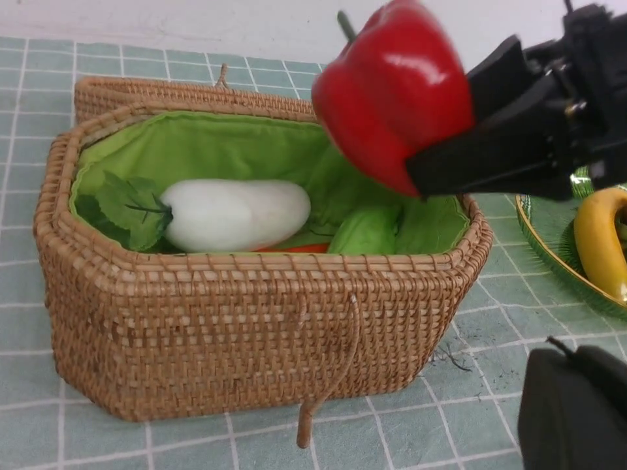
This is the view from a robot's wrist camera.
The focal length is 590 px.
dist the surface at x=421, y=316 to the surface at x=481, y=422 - 111 millimeters
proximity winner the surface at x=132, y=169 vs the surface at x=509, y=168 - The surface at x=509, y=168
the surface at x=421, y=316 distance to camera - 345 millimeters
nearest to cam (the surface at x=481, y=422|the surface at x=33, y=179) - The surface at x=481, y=422
